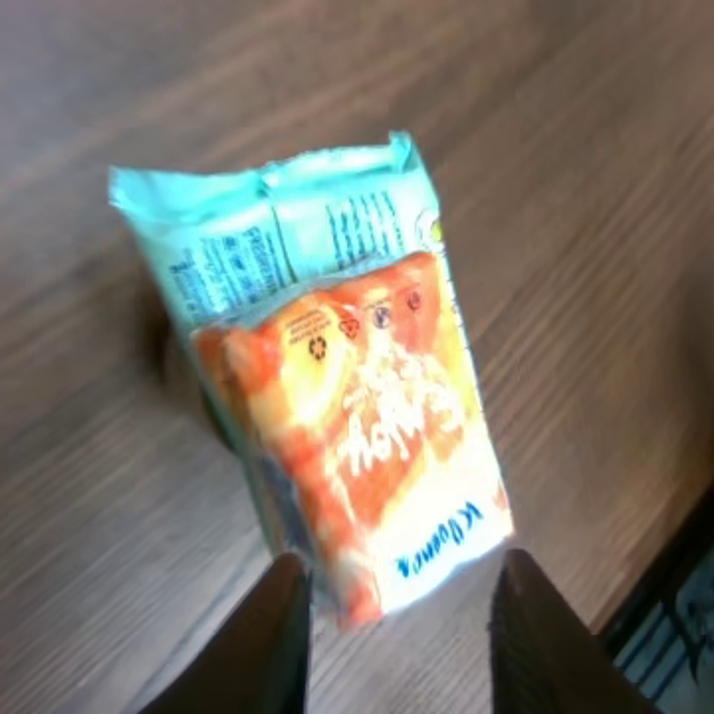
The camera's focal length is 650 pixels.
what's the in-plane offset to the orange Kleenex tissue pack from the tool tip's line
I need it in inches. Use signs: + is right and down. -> (-0.4, -0.6)
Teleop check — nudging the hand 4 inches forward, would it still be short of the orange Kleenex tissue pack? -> No.
